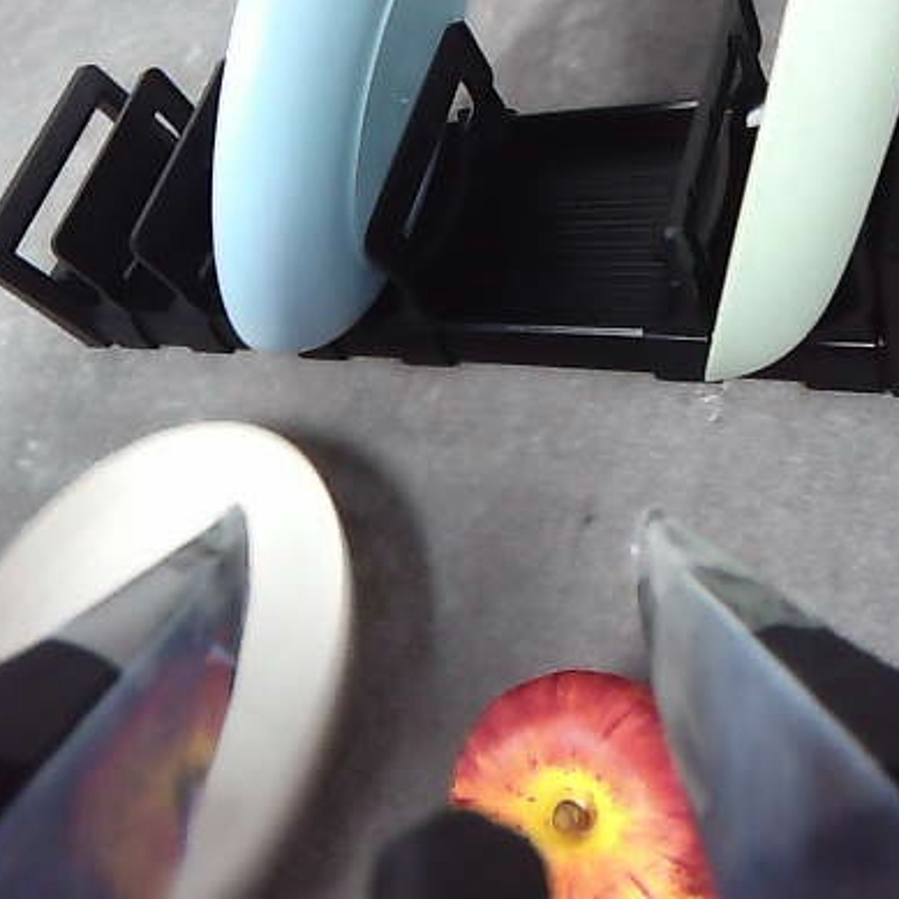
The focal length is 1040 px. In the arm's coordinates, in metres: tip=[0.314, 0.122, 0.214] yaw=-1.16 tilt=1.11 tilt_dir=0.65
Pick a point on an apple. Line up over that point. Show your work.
Apple: pixel (562, 761)
Spot straight below the gripper: (759, 877)
Error right in the picture ≈ -0.031 m
Error up in the picture ≈ 0.016 m
Picture right, in the arm's axes = (cos(yaw), sin(yaw)) = (cos(-1.16), sin(-1.16)) = (0.399, -0.917)
Picture up, in the arm's axes = (-sin(yaw), cos(yaw)) = (0.917, 0.399)
Move = error right * picture right + error up * picture up = -0.031 * (0.399, -0.917) + 0.016 * (0.917, 0.399) = (0.002, 0.035) m
New position = tip + move = (0.314, 0.122) + (0.002, 0.035) = (0.316, 0.157) m
Distance to move = sqrt(0.002^2 + 0.035^2) = 0.035 m
Lined up before the move (within 0.02 m)? 0.035 >= 0.02, so no
